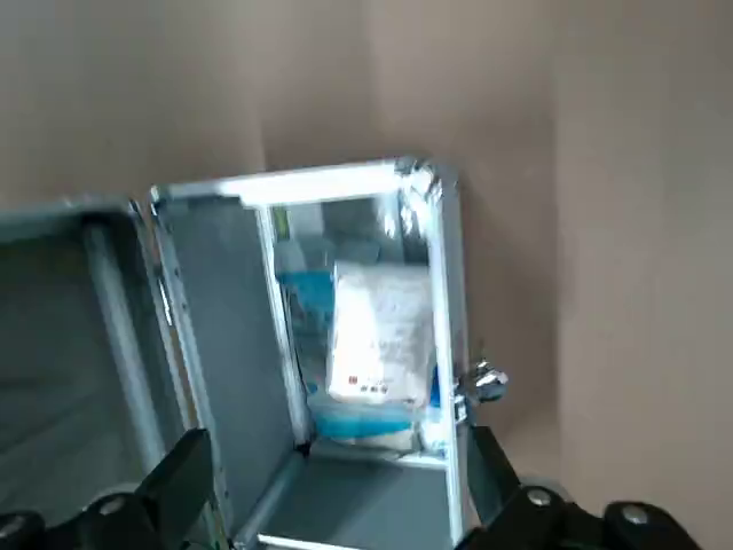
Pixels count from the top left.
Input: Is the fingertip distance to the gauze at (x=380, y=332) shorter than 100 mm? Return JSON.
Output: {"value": false}
